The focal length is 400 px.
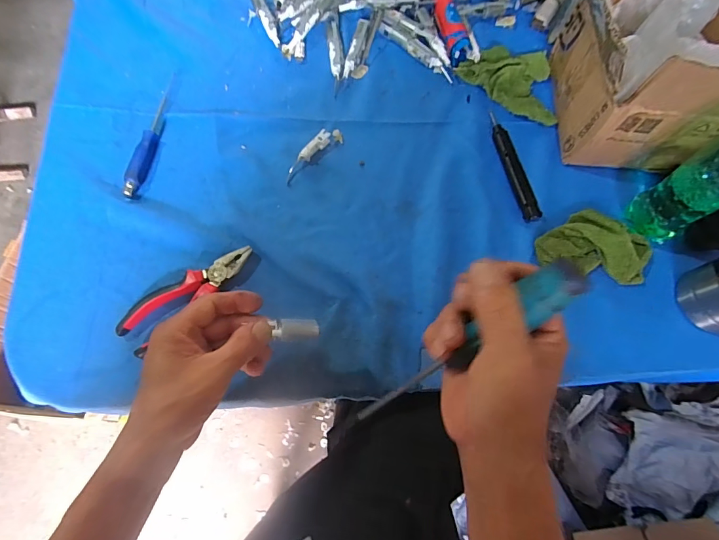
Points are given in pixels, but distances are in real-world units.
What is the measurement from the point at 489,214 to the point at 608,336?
7.52 inches

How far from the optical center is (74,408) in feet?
1.265

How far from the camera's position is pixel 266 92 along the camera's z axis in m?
0.549

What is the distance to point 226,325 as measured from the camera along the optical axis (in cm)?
33.6

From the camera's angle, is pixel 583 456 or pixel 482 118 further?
pixel 583 456

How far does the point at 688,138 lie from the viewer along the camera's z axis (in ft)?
1.595

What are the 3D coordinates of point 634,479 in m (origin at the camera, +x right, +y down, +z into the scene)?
(0.583, 0.449, 0.867)

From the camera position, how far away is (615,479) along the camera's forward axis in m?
0.883

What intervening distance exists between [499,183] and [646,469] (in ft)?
2.514

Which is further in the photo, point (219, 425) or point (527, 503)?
point (219, 425)

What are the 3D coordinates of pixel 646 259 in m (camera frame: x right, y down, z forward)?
(0.327, -0.010, 0.481)

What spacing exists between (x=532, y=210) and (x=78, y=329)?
1.759ft

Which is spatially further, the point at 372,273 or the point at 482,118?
the point at 482,118

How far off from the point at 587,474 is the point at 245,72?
3.490 feet

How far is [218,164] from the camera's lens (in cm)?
49.5

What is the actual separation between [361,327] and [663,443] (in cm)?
81.3

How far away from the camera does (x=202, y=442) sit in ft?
3.181

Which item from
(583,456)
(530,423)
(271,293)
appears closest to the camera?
(530,423)

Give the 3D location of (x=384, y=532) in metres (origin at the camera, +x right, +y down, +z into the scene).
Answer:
(0.024, 0.267, 0.391)

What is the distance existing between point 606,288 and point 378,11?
1.584 feet

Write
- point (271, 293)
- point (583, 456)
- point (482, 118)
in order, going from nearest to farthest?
point (271, 293) → point (482, 118) → point (583, 456)

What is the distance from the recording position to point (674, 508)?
83.3 centimetres

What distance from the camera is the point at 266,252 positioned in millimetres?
454
